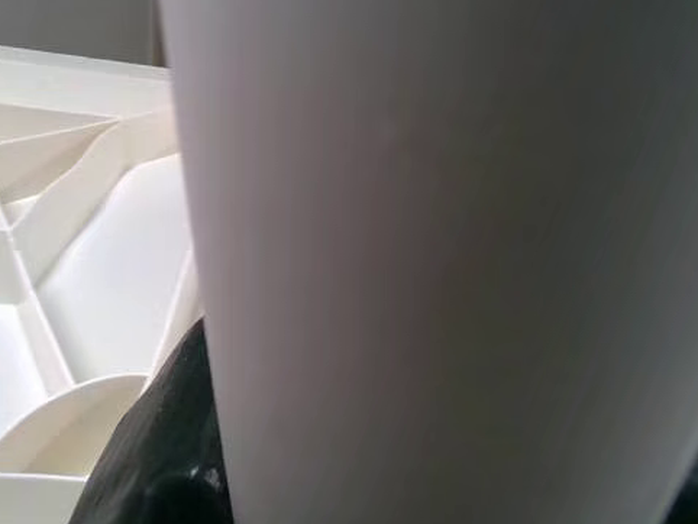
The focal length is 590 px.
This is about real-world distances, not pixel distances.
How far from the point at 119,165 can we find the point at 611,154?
33.9 centimetres

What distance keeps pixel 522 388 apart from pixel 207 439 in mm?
32

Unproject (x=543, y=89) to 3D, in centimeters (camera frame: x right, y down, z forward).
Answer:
(1.3, -1.2, 4.0)

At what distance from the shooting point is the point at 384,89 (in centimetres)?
4.1

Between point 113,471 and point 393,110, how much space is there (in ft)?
0.15

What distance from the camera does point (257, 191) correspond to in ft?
0.16

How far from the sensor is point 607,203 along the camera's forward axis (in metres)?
0.04

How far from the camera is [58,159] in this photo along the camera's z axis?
1.007 ft

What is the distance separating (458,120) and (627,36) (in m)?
0.01

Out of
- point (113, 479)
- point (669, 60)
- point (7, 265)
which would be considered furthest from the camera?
point (7, 265)

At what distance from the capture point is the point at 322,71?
4.1cm

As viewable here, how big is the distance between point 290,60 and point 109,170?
317mm

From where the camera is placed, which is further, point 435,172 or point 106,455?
point 106,455

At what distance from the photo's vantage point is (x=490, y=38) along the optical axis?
0.04m

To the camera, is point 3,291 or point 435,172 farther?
point 3,291

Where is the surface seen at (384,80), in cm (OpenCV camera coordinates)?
(0.2, -1.3, 4.0)

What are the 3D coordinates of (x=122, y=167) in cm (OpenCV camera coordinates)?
(-13.4, -5.6, 34.3)

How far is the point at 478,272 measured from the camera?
0.05 meters

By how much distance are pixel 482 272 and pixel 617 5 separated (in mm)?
21

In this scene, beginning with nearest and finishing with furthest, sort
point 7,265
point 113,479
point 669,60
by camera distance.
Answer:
point 669,60 < point 113,479 < point 7,265

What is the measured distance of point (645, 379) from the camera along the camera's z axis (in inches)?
2.07

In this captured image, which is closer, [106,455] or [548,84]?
[548,84]

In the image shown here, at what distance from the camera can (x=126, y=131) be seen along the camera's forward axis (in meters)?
0.34
